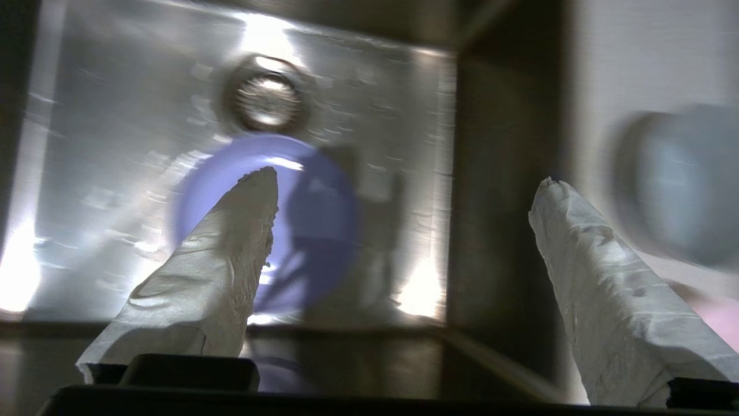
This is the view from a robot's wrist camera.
Q1. Estimate how far from the lens point x=37, y=351 is.
A1. Approximately 0.336 meters.

Q2. distance camera point x=131, y=96
A2. Approximately 0.419 meters.

Q3. dist point x=131, y=96 to point x=255, y=145?
A3. Approximately 0.146 meters.

Q4. Of point x=621, y=169 and point x=349, y=148, which is a longer way from the camera?
A4. Point x=349, y=148.

